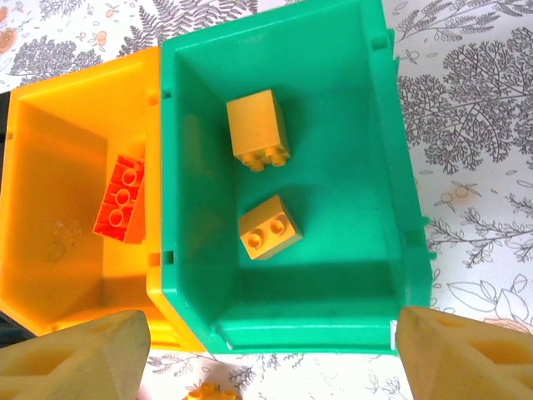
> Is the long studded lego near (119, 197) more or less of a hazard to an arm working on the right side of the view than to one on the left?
less
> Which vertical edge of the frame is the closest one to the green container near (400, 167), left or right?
right
